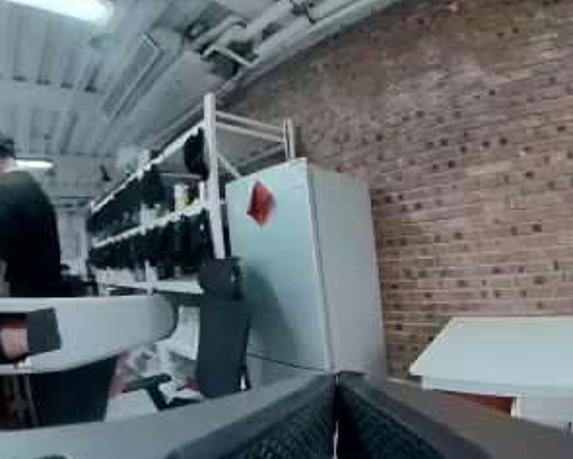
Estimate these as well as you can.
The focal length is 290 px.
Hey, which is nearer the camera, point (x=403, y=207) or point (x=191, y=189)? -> point (x=403, y=207)
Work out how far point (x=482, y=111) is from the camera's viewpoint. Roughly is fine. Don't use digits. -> one hundred fifteen centimetres
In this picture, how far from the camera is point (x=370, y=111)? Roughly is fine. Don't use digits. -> one hundred fifty-nine centimetres
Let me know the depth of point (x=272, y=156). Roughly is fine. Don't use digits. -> two hundred two centimetres
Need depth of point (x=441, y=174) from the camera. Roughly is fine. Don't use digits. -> one hundred thirty-two centimetres
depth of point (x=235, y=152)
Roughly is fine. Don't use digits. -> one hundred ninety-six centimetres
